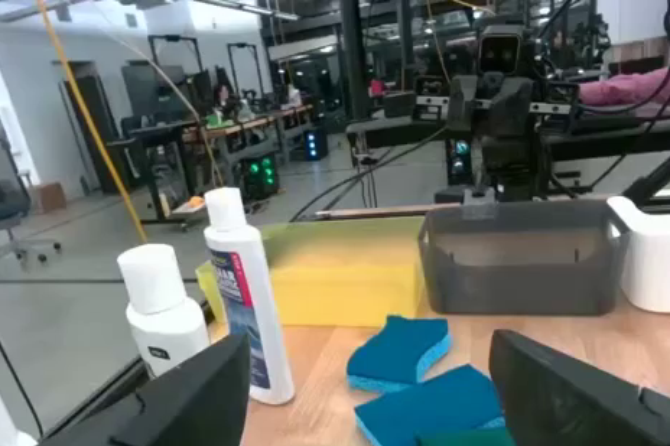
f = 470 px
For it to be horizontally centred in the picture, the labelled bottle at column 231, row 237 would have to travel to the right.
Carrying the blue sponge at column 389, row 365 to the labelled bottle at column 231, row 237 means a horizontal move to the left in the frame.
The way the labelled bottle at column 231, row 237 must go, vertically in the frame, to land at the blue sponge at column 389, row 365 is down.
